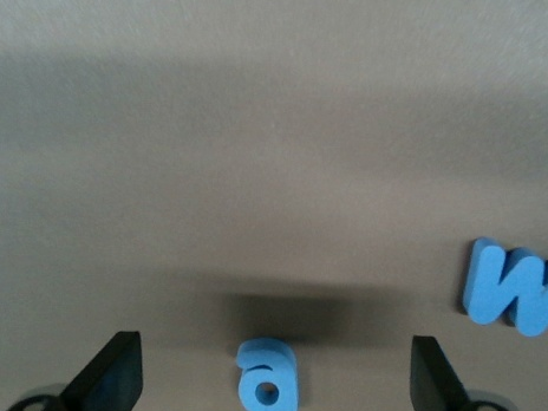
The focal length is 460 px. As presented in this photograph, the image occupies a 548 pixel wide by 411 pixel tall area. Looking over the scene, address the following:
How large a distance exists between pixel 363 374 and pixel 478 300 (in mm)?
58

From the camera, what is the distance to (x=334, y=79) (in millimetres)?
156

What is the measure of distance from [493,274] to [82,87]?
16.3 cm

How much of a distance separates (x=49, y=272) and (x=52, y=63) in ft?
0.271

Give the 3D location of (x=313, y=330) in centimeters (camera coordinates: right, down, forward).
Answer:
(1.6, 5.0, 18.7)

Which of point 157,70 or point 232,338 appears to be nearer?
point 157,70

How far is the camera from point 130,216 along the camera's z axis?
7.09 inches

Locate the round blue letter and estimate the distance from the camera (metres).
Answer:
[268, 378], 0.187 metres

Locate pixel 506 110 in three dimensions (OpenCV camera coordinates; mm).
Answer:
(81, -33, 152)

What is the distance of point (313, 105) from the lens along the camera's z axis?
0.159m

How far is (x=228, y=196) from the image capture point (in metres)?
0.173

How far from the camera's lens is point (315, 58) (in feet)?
0.506

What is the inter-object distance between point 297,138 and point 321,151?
10mm

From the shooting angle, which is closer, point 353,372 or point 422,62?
point 422,62

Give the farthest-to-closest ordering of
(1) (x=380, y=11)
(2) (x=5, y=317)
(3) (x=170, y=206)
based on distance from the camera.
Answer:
(2) (x=5, y=317) → (3) (x=170, y=206) → (1) (x=380, y=11)

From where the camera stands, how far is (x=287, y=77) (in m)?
0.157

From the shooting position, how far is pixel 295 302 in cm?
18.4

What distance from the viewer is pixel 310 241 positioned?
0.575 feet
